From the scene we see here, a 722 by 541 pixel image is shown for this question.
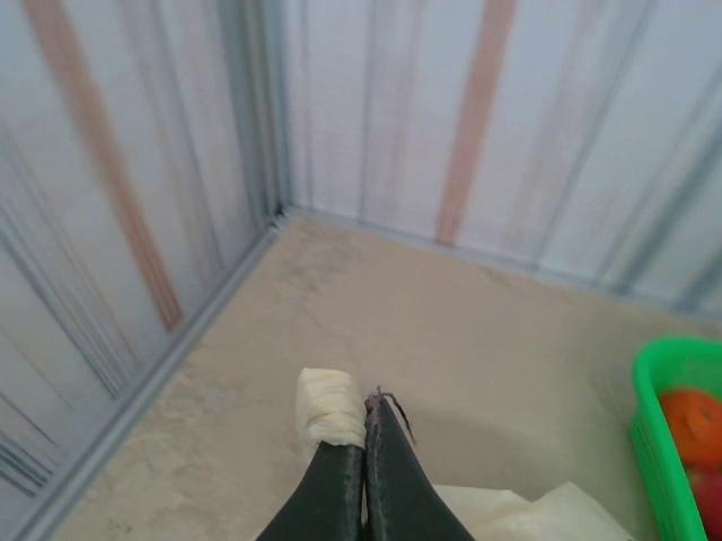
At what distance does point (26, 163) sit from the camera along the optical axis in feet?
1.14

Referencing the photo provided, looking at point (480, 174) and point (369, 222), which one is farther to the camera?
point (369, 222)

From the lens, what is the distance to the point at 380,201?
68.3 centimetres

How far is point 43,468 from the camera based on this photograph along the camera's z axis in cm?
44.4

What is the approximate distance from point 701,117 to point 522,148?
182 mm

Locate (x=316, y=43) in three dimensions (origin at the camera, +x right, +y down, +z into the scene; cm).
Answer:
(-5.1, -28.6, 55.7)

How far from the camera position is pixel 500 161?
0.58 metres

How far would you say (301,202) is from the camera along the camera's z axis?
2.428 feet

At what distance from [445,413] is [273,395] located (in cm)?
18.7

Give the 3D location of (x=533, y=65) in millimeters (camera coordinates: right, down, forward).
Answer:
(199, -227, 491)

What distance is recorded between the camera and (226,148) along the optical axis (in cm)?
60.1

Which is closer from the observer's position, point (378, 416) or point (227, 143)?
point (378, 416)

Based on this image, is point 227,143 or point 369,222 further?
point 369,222

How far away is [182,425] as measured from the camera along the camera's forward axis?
45.2 cm

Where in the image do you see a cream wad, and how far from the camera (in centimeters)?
(331, 408), 8.6 centimeters

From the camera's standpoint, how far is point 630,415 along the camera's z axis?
478 millimetres

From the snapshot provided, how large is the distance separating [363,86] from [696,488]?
552 millimetres

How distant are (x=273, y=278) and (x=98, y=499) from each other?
311 mm
